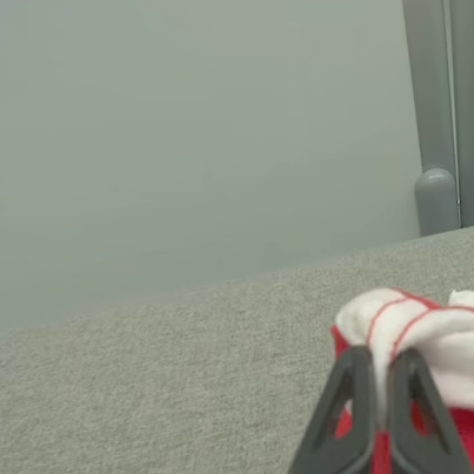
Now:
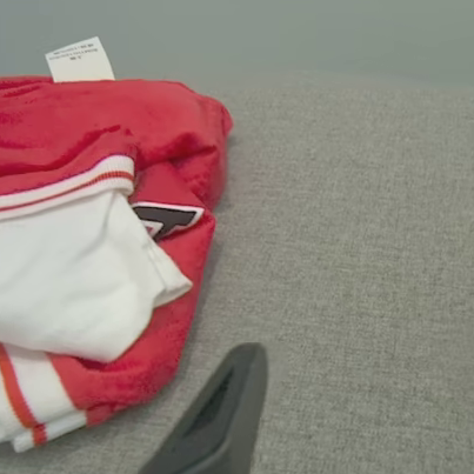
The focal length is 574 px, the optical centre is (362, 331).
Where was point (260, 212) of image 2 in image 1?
out of view
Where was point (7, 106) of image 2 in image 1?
out of view
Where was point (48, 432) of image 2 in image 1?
out of view
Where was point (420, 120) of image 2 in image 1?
out of view
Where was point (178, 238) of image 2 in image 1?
out of view
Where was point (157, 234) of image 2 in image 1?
out of view
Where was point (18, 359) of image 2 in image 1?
out of view
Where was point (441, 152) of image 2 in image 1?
out of view
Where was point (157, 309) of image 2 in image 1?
out of view
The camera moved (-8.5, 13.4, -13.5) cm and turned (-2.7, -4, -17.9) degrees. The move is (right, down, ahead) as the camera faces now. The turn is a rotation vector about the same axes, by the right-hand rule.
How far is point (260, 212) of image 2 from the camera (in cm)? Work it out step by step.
Match in image 1: out of view, so can't triangulate
Depth ≈ 24.5 cm
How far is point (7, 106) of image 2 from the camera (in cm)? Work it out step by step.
Match in image 1: out of view, so can't triangulate
Depth ≈ 23.7 cm
